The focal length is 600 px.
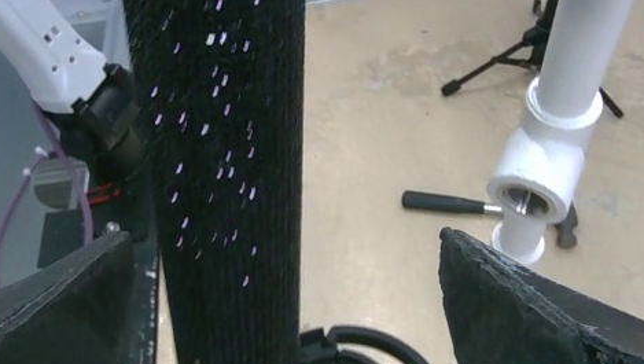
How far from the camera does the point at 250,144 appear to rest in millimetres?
124

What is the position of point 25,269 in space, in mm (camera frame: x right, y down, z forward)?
(-309, 91, 612)

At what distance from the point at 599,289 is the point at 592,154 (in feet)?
0.493

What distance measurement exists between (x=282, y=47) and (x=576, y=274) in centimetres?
53.0

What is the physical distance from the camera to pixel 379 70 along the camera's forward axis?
725 millimetres

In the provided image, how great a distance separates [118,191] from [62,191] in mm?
67

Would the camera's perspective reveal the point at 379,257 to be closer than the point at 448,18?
Yes

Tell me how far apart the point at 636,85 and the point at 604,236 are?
20.3 centimetres

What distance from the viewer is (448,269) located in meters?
0.141

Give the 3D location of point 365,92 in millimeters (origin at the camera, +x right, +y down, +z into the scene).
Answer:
(52, -107, 709)

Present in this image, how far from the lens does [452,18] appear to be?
762 millimetres

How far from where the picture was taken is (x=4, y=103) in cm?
73.9

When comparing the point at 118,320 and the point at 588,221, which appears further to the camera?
the point at 588,221

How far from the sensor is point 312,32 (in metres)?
0.770

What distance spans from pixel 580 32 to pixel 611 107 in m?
0.485

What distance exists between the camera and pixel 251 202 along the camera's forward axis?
0.132m

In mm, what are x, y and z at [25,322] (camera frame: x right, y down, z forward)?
(-43, 20, 86)

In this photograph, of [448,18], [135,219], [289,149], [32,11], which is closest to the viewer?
[289,149]

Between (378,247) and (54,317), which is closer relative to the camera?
(54,317)

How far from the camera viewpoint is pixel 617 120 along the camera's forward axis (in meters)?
0.659

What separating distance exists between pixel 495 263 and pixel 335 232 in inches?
19.69

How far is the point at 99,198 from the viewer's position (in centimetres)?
64.1

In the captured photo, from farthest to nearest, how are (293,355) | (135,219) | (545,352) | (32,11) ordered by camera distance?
(135,219), (32,11), (293,355), (545,352)
